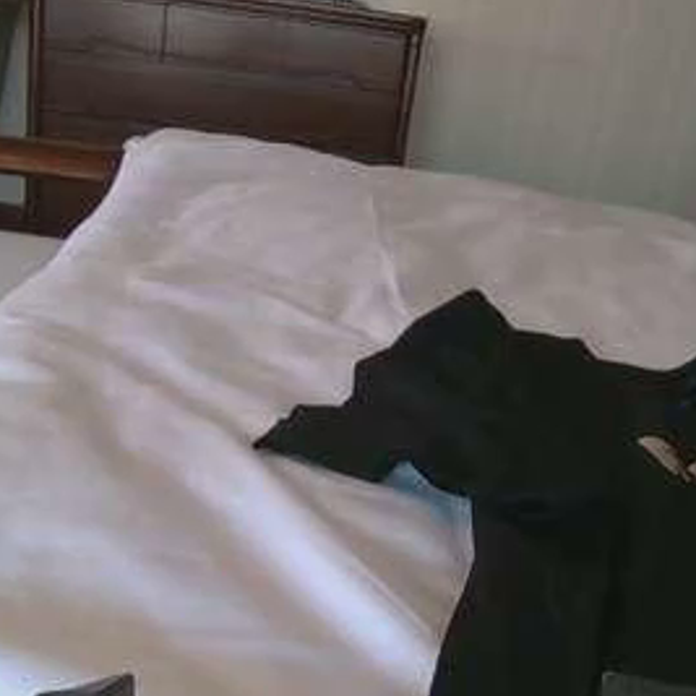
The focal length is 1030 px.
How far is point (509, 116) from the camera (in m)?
3.508
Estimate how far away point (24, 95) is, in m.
3.227
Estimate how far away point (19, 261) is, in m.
1.477
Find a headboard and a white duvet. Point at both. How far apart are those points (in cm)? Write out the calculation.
Headboard: pixel (139, 53), depth ≈ 296.6 cm
White duvet: pixel (63, 512), depth ≈ 43.2 cm
Gap across the image ≈ 126.8 cm
Depth gap = 296.6 - 43.2 = 253.4 cm
Total distance = √(gap across the image² + depth gap²) = √(126.8² + 253.4²) = 283.4 cm
